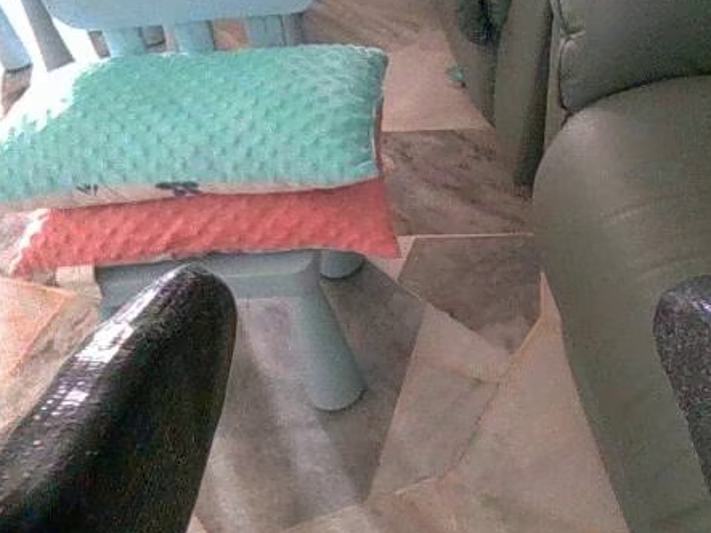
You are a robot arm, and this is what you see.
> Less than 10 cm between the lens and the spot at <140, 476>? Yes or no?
Yes
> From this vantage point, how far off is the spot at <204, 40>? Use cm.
87.9 cm
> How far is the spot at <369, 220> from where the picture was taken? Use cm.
76.8 cm
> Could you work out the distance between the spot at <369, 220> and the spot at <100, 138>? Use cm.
31.3 cm
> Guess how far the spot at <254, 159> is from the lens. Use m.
0.704 m
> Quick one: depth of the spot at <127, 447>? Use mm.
68 mm
